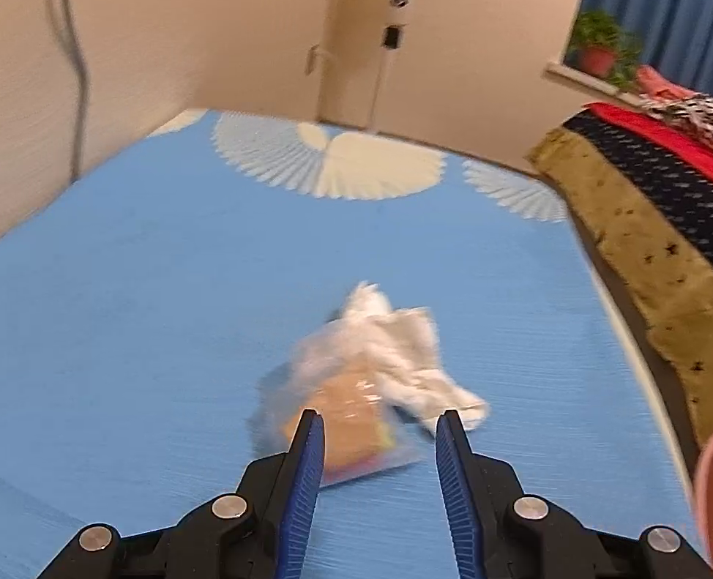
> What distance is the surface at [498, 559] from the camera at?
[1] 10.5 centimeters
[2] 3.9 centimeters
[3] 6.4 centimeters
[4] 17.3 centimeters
3
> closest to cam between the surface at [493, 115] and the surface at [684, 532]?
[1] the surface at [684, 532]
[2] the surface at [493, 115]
1
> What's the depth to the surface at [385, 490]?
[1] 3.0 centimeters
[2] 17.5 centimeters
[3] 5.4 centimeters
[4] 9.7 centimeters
2
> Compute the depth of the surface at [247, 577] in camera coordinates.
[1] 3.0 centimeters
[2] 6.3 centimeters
2
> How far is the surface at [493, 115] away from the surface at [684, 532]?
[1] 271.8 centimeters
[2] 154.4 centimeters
2
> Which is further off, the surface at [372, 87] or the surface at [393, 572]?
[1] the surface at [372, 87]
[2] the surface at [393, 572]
1
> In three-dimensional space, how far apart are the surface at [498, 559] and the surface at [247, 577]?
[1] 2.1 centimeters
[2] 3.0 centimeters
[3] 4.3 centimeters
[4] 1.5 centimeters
3
